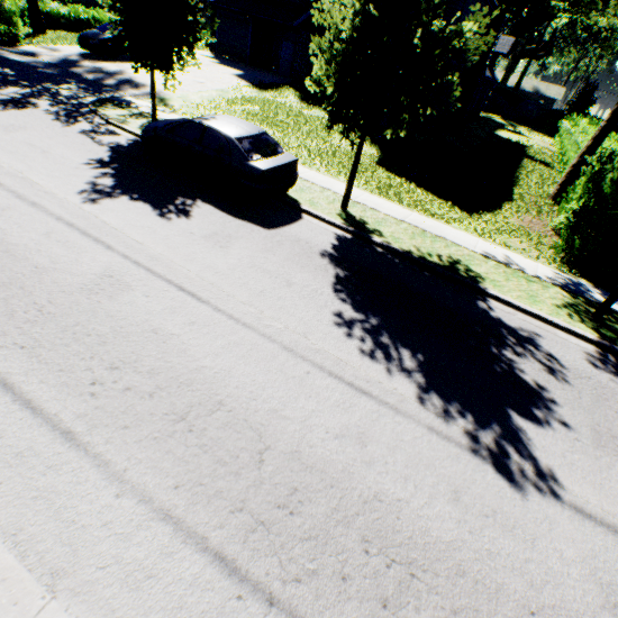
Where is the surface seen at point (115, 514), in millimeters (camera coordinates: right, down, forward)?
(-1850, 1956, 3597)

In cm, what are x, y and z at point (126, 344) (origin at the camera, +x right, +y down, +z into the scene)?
(-257, 49, 519)

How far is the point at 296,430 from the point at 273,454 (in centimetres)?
43

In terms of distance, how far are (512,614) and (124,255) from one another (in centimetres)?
746

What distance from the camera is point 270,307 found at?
648 cm

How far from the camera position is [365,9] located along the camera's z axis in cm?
691

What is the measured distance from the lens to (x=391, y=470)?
4496 millimetres

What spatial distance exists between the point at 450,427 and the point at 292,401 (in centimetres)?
230

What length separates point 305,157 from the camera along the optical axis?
14069 millimetres

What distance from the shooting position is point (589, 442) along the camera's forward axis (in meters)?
5.51

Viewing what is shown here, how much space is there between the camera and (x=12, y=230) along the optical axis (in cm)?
668

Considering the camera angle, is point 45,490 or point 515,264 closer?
point 45,490

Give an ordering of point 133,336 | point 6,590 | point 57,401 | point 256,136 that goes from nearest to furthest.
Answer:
point 6,590 → point 57,401 → point 133,336 → point 256,136

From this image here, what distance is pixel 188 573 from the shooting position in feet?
11.0

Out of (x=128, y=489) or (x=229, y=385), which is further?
(x=229, y=385)

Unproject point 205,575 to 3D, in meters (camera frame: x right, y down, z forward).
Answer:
(-0.92, 2.38, 3.36)

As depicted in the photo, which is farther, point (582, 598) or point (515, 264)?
point (515, 264)

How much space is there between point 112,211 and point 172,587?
7236mm

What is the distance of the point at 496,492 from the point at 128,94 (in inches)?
785

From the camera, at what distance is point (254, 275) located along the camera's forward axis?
7.14 metres

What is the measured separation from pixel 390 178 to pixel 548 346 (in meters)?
9.40

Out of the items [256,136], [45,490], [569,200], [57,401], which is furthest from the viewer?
[569,200]

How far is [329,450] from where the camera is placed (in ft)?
14.9
